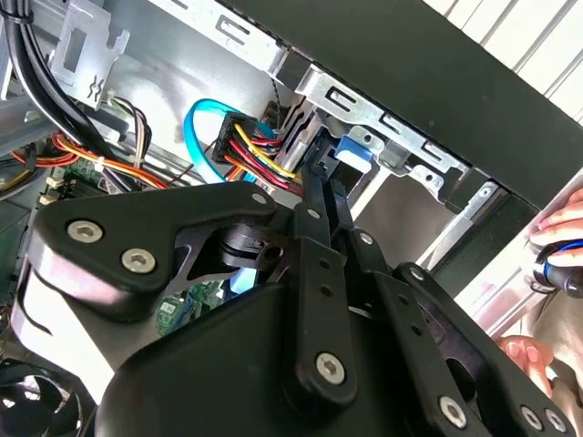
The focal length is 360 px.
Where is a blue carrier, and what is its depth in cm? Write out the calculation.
Pixel: (351, 150)
Edge pixels: (338, 145), (369, 163)
Apparent size = √((369 − 338)² + (163 − 145)²) = 36 px
Physical size ≈ 1.6 cm
Distance = focal length × physical size ÷ apparent size = 360 × 1.6 ÷ 36 = 16.0 cm
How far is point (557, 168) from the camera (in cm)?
14.9
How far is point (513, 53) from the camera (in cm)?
28.9
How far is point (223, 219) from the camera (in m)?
0.099
